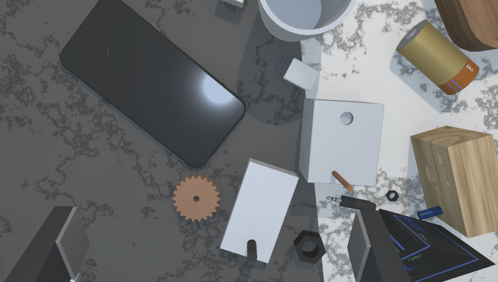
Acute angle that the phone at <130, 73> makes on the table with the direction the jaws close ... 39 degrees
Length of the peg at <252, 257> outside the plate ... 28 millimetres
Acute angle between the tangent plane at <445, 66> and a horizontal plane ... 22 degrees
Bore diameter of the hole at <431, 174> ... 21 millimetres
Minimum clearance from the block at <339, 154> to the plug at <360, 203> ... 22 millimetres
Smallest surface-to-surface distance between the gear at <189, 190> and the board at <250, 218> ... 13 millimetres
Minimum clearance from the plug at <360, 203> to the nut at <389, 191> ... 13 millimetres
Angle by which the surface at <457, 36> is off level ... 90 degrees
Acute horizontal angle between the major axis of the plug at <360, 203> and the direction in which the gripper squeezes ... 11 degrees
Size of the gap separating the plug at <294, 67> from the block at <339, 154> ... 7 millimetres
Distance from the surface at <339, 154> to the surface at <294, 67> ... 88 millimetres
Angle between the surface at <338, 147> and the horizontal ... 0 degrees
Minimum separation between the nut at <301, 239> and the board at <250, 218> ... 19 millimetres
